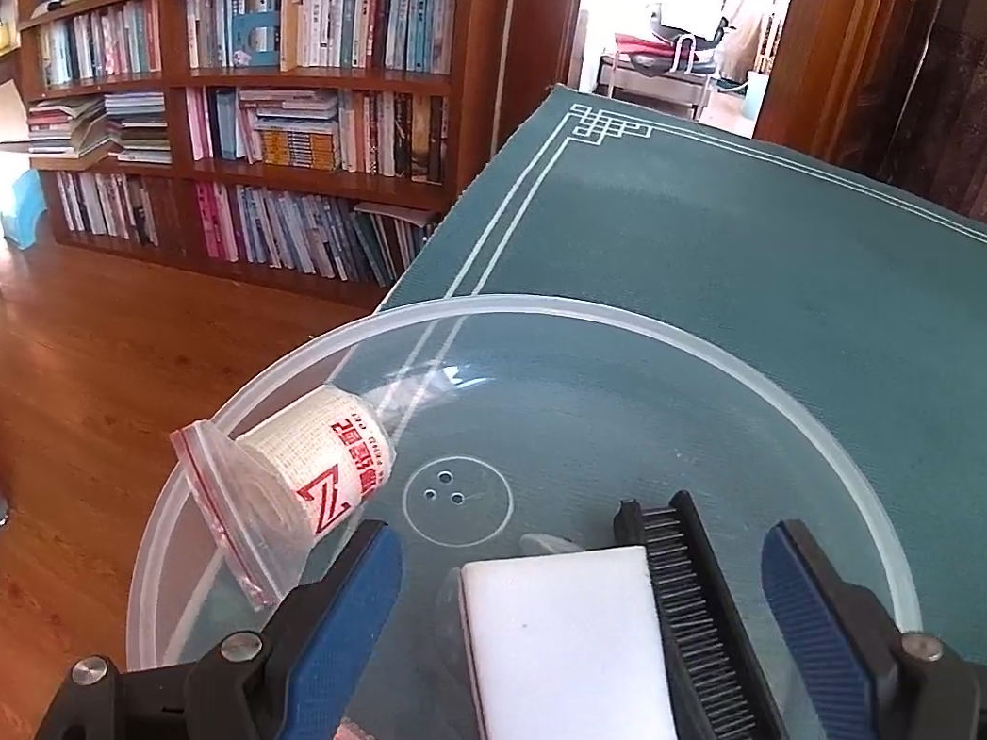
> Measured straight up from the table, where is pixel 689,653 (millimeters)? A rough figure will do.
Roughly 18 mm.
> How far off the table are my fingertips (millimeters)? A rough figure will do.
Roughly 53 mm.
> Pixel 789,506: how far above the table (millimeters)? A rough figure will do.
Roughly 17 mm.
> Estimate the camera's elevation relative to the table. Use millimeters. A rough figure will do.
Roughly 169 mm.
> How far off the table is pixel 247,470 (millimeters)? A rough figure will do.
Roughly 37 mm.
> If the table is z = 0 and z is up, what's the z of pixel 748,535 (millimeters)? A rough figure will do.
Roughly 0 mm.
